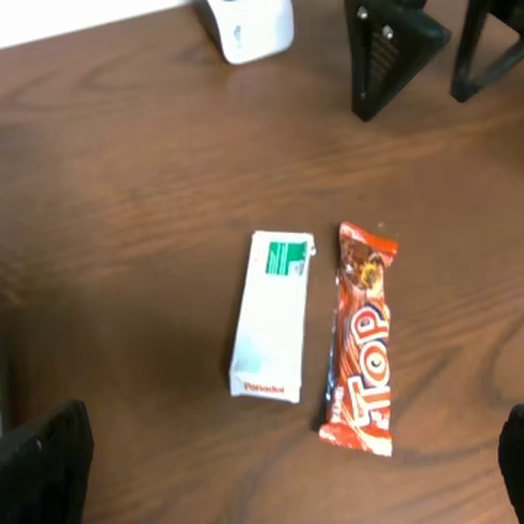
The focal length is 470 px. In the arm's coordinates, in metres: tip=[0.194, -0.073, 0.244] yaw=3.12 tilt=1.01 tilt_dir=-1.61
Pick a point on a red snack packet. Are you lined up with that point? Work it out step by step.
Red snack packet: pixel (357, 430)
Spot straight below the gripper: (278, 514)
Error right in the picture ≈ 0.054 m
Error up in the picture ≈ 0.053 m
Picture right, in the arm's axes = (cos(yaw), sin(yaw)) = (cos(3.12), sin(3.12)) = (-1.000, 0.022)
Picture up, in the arm's axes = (-sin(yaw), cos(yaw)) = (-0.022, -1.000)
Move = error right · picture right + error up · picture up = 0.054 · (-1.000, 0.022) + 0.053 · (-0.022, -1.000) = (-0.055, -0.052) m
Target = tip + move = (0.194, -0.073) + (-0.055, -0.052) = (0.139, -0.125) m
Distance to move = √((-0.055)² + (-0.052)²) = 0.076 m
Lined up (within 0.02 m)? 0.076 ≥ 0.02, so no
